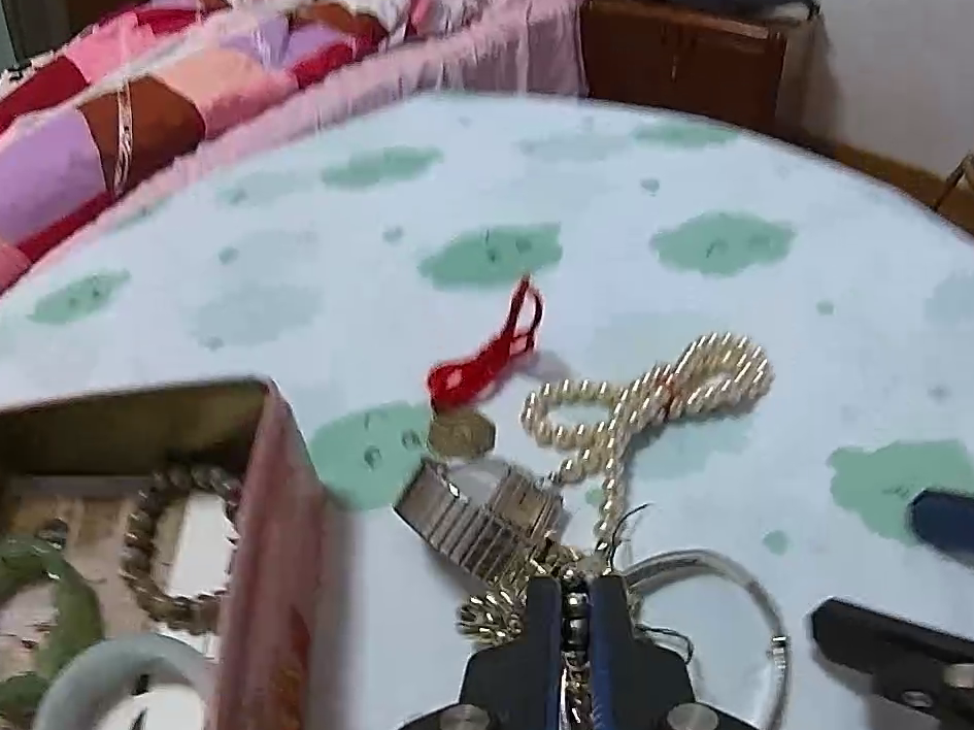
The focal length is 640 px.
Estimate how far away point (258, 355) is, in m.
0.241
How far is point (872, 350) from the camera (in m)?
0.234
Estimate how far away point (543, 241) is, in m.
0.285
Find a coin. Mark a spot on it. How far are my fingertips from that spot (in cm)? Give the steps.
Where the fingertips would meet: at (566, 597), depth ≈ 13.1 cm
Coin: at (460, 434), depth ≈ 21.2 cm
Forward = object depth − fingertip depth = 21.2 − 13.1 = 8.1 cm
Right of the fingertips ≈ -3.6 cm
Down from the fingertips ≈ -3.4 cm
Total distance = √(forward² + right² + down²) = √(8.1² + (-3.6)² + (-3.4)²) = 9.5 cm
